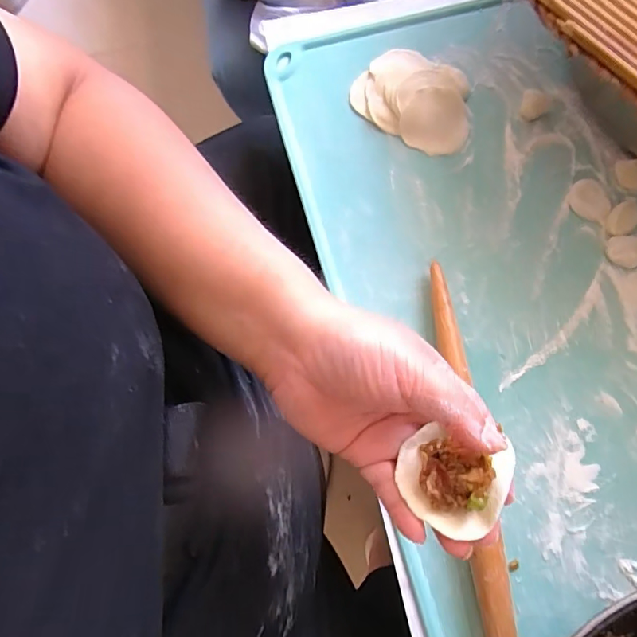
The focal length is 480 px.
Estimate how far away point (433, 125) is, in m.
0.416
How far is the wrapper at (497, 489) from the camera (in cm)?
22.8
